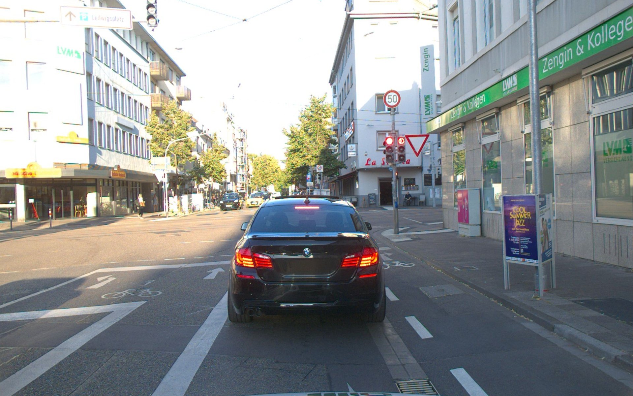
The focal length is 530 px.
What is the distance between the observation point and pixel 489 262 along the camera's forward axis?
999 centimetres

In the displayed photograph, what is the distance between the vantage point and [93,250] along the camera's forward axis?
15145 mm

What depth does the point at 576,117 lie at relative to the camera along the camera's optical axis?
9.98 metres

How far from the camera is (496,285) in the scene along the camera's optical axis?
305 inches

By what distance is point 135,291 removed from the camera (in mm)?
8671

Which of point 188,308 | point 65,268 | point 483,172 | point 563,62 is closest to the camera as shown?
point 188,308

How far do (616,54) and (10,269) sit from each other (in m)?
12.8

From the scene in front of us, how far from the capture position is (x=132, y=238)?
18.7 meters

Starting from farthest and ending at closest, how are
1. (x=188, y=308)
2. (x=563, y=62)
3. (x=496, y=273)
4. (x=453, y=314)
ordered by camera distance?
1. (x=563, y=62)
2. (x=496, y=273)
3. (x=188, y=308)
4. (x=453, y=314)

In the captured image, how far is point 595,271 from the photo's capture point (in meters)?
8.36

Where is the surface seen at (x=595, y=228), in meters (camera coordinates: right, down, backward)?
(4.87, 0.56, -9.46)

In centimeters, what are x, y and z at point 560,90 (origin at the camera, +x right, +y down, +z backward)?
(473, -196, -1053)

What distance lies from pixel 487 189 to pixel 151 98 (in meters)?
44.5

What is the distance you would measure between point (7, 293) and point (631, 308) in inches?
358

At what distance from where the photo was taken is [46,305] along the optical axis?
7662mm

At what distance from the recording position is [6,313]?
7.06 m

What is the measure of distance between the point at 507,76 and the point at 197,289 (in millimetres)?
8971

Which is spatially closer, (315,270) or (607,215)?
(315,270)

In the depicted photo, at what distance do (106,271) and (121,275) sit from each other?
79 cm

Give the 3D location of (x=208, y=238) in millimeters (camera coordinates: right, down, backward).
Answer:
(-3846, 1418, -18114)

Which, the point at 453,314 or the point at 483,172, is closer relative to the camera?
the point at 453,314

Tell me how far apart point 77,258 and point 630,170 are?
12.2 m

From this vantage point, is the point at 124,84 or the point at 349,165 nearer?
the point at 124,84
